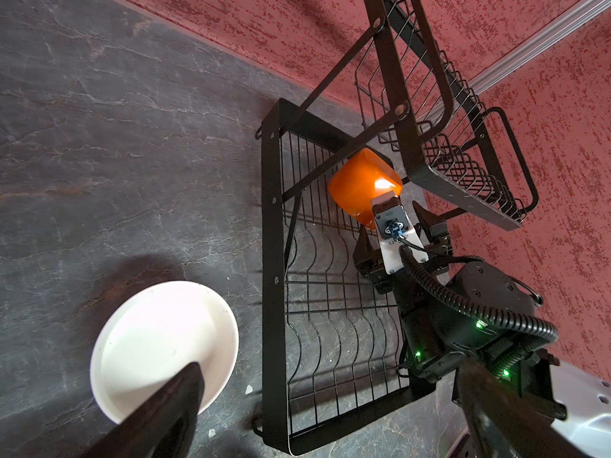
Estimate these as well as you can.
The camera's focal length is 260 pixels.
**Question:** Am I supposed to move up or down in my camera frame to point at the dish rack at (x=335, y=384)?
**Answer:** down

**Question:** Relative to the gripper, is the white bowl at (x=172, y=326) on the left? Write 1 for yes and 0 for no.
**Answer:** 1

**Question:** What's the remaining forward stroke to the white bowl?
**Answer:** 5.2 inches

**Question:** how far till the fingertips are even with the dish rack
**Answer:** 6.9 inches

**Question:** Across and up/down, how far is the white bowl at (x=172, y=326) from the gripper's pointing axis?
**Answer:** 6.3 inches left and 4.5 inches down

